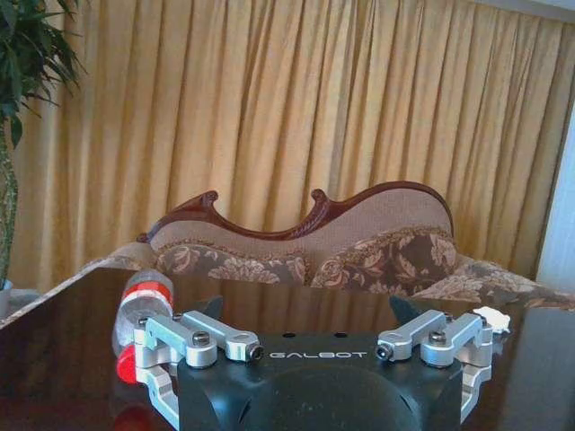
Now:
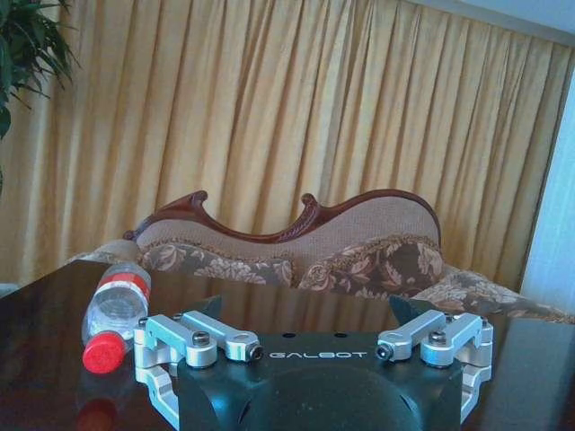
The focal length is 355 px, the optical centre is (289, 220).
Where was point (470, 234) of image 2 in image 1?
[483, 223]
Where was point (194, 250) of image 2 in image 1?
[207, 251]
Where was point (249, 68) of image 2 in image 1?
[253, 65]
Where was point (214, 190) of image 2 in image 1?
[224, 189]
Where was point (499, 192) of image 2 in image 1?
[511, 179]
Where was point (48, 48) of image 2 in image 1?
[55, 56]
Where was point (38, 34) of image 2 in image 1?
[44, 43]
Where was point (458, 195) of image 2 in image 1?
[469, 183]
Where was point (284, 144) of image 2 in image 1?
[291, 139]
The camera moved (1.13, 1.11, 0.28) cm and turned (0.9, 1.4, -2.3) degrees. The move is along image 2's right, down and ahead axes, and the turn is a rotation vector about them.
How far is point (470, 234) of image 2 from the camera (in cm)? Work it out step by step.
Same point in image 1: (483, 223)
Lens distortion: small
With the camera's turn undone = (483, 223) rotated by (-0.9, -1.4, 2.3) degrees = (472, 236)
Parallax in x = 472 - 470 = 2 px, too small to triangulate
Estimated depth ≈ 258.8 cm
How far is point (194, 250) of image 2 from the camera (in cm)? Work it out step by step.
Same point in image 1: (207, 251)
Lens distortion: small
With the camera's turn undone = (207, 251) rotated by (-0.9, -1.4, 2.3) degrees = (196, 253)
Parallax in y = 253 - 250 = 3 px, too small to triangulate
Estimated depth ≈ 158.0 cm
